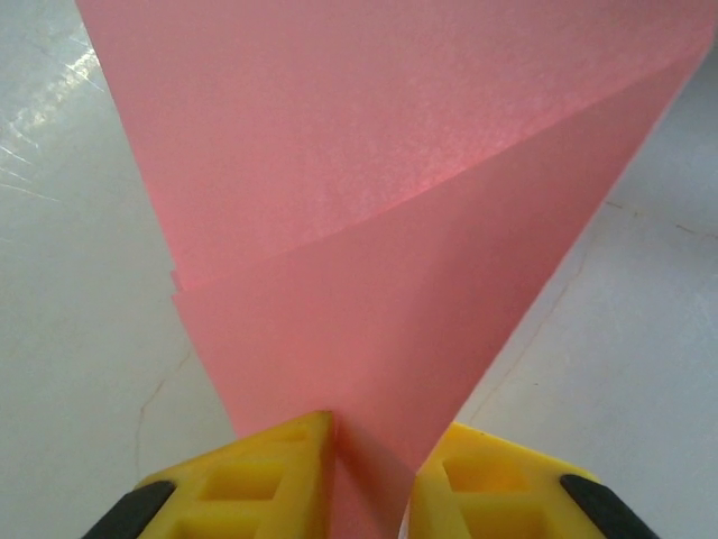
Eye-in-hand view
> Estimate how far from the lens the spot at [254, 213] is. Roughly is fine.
4 in.
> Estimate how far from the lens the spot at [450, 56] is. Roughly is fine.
4 in.
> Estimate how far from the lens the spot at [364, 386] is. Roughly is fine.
3 in.
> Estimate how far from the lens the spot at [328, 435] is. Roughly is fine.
3 in.
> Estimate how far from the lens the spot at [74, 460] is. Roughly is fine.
4 in.
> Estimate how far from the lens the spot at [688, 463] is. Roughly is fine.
5 in.
